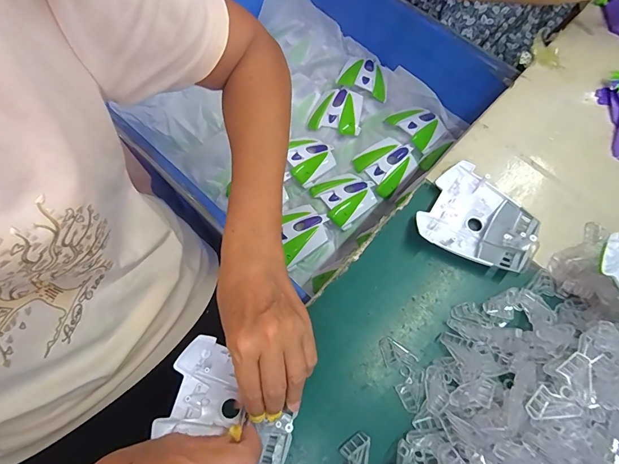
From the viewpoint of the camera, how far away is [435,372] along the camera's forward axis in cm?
32.8

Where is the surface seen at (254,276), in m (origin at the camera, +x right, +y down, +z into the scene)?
(-0.044, 0.035, 0.288)

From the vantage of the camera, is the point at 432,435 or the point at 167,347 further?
the point at 167,347

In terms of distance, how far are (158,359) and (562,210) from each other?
1.650ft

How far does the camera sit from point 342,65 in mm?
704

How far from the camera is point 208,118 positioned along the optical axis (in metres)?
0.634

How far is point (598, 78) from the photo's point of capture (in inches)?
18.41

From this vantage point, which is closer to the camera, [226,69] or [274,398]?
[274,398]

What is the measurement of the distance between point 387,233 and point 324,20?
1.792 feet

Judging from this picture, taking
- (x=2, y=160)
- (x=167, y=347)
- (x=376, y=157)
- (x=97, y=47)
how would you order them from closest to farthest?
(x=2, y=160) → (x=97, y=47) → (x=167, y=347) → (x=376, y=157)

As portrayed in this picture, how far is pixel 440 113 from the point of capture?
0.671 m

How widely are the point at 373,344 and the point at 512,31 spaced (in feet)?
2.147

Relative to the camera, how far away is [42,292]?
0.301 meters

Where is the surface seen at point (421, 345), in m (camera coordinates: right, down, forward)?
(0.107, 0.109, 0.347)

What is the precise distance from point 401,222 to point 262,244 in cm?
16.5

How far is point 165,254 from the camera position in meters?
0.417

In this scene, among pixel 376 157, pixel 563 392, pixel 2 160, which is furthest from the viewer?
pixel 376 157

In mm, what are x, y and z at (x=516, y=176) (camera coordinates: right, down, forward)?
(235, -63, 413)

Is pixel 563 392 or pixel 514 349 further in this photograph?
pixel 514 349

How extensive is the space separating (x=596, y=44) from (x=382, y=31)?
12.82 inches

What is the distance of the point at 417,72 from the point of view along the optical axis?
0.664 meters

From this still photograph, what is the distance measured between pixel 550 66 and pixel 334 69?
36.0 cm

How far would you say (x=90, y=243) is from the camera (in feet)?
0.929
